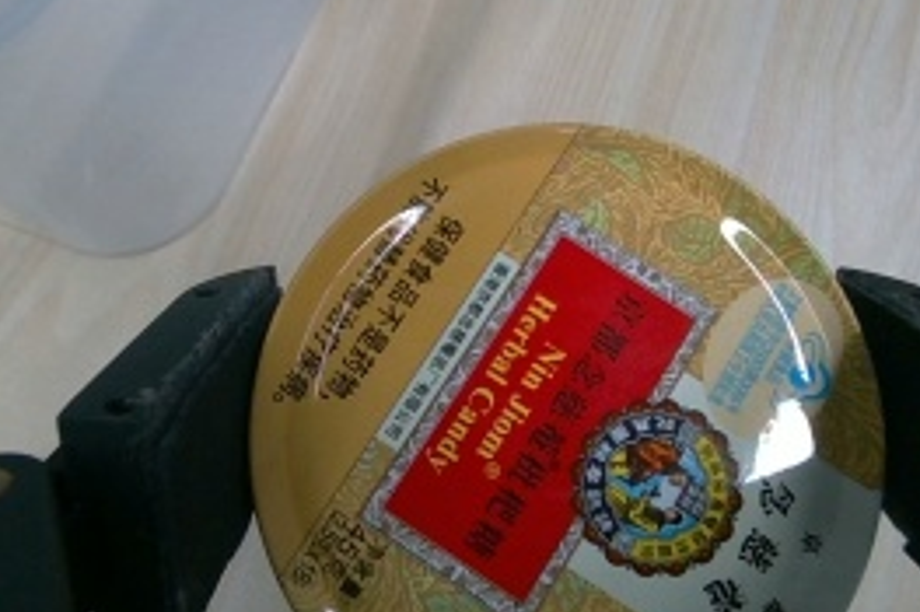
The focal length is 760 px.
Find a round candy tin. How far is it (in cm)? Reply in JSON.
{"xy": [571, 417], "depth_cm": 7.7}
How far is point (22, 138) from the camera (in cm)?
19.9
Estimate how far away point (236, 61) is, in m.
0.208
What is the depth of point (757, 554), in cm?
7.6
